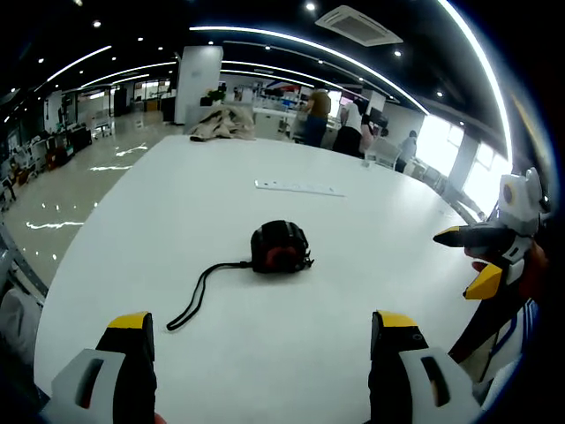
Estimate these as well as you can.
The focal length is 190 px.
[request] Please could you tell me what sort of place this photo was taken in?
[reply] A large, open indoor workspace
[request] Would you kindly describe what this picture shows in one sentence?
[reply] A black and red tape measure with a wrist strap lies on a white table in a large, bright indoor space, with gripper fingers visible at the edges and people in the background.
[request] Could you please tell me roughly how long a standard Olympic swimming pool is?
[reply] 50 metres
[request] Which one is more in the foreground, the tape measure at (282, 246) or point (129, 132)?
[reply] The tape measure at (282, 246)
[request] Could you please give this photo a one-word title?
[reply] Workspace
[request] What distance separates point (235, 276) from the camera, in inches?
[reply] 11in
